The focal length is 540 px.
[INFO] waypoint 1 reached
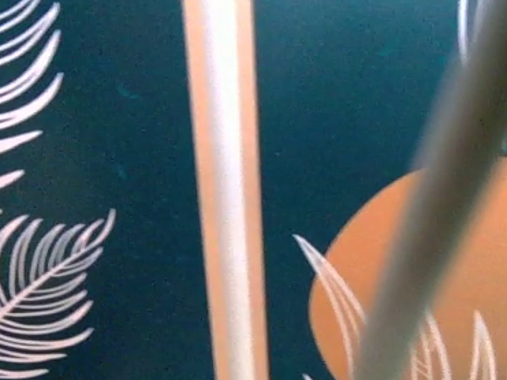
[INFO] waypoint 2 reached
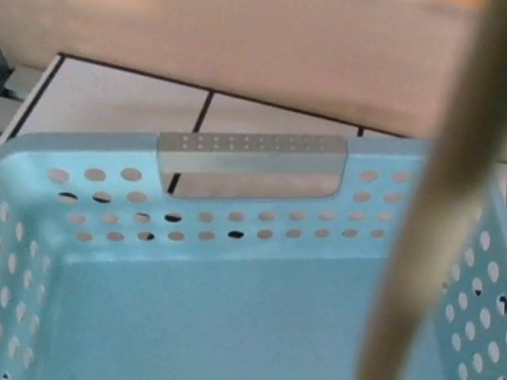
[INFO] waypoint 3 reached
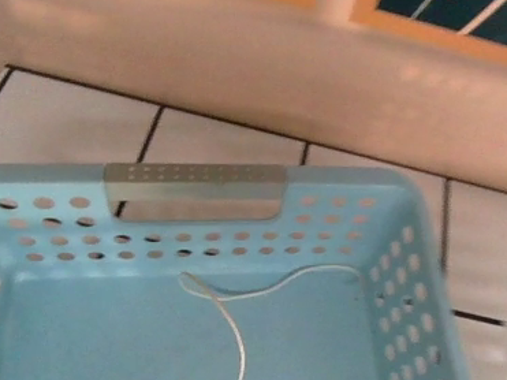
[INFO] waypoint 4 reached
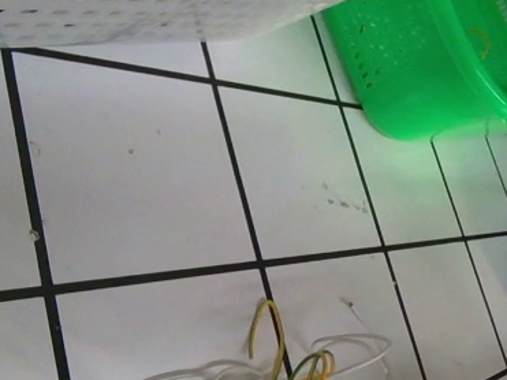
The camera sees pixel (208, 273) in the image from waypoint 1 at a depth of 40 centimeters.
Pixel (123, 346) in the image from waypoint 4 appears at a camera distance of 21 centimeters.
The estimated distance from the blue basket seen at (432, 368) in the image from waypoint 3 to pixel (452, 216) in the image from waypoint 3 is 15 centimeters.
